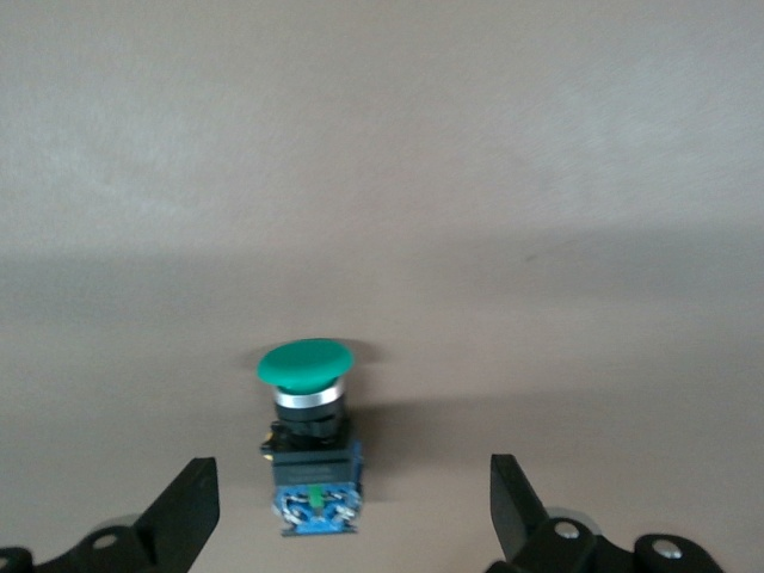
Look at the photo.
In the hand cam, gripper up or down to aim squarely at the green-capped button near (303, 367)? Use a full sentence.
To point straight at the green-capped button near (303, 367), the robot's hand shifts in its camera picture up.

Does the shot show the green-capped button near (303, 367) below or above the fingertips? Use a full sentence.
The green-capped button near (303, 367) appears above the fingertips in the shot.

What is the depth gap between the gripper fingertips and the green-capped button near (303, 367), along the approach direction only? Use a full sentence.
Counting only the direction the gripper points, the green-capped button near (303, 367) is ahead of the jaw tips by 2.1 centimetres.

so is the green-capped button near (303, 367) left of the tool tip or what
Yes

